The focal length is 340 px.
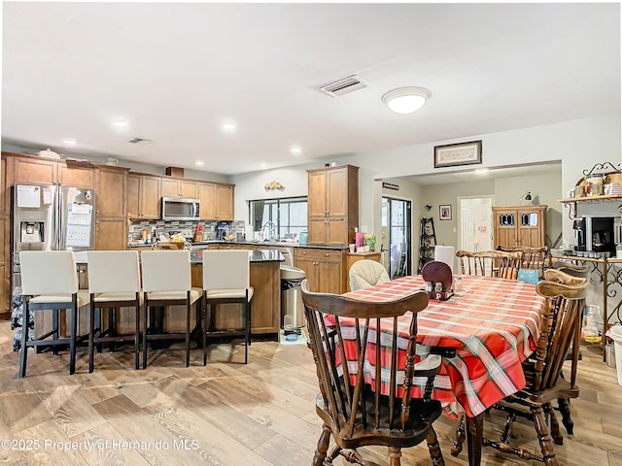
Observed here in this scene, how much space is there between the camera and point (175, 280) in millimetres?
2924

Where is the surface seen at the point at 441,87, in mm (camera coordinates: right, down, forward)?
(1104, -1227, 2857)

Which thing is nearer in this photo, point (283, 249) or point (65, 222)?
point (65, 222)

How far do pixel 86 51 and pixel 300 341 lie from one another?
304 centimetres

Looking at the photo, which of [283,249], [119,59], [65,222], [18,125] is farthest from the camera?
[283,249]

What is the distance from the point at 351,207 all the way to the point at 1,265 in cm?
485

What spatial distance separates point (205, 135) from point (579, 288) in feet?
13.5

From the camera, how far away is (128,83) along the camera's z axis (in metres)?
2.75

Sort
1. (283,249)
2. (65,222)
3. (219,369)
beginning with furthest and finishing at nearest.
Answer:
(283,249) > (65,222) > (219,369)

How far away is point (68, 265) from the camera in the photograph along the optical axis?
275 cm

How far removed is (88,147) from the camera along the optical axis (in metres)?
4.99

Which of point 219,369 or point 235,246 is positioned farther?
point 235,246

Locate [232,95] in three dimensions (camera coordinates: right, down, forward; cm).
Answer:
(-70, -123, 304)

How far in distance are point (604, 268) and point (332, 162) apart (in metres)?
3.75

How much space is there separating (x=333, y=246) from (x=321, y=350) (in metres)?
4.12

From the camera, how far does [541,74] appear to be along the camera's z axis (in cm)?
259

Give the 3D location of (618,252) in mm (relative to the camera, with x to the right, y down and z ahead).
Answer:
(2965, 192, 3262)

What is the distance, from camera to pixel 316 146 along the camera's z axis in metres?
4.95

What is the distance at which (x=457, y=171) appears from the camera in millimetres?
4594

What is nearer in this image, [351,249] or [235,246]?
[351,249]

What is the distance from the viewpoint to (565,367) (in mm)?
2930

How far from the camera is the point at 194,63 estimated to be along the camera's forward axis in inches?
95.9

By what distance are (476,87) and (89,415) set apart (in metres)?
3.75
